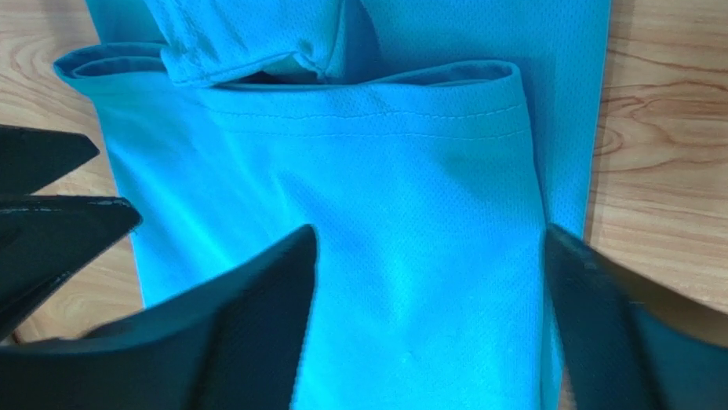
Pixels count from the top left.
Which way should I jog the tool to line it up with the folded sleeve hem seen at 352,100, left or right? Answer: Left.
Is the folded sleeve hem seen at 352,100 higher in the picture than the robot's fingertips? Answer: Yes.
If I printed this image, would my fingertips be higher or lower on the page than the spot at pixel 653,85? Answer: In the image, the fingertips appear lower than the spot at pixel 653,85.
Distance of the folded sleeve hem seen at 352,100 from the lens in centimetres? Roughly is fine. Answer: The camera is 16 cm from the folded sleeve hem seen at 352,100.
